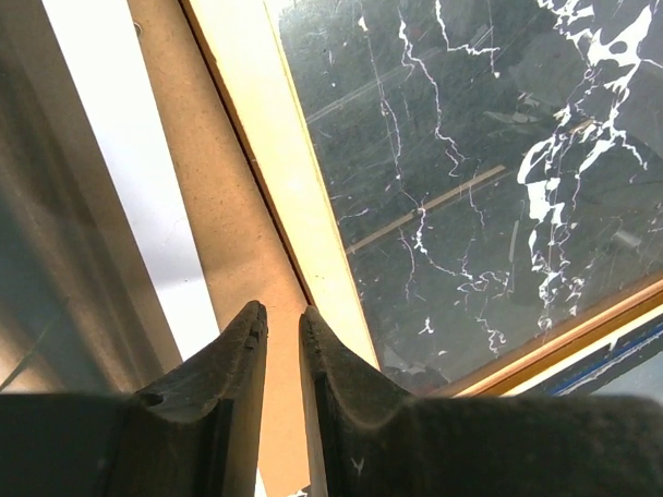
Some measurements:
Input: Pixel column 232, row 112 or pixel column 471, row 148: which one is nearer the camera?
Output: Pixel column 232, row 112
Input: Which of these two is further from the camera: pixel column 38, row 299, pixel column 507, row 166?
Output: Pixel column 507, row 166
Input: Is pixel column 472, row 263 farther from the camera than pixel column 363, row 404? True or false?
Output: True
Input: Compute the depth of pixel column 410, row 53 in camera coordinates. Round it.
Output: About 15 centimetres
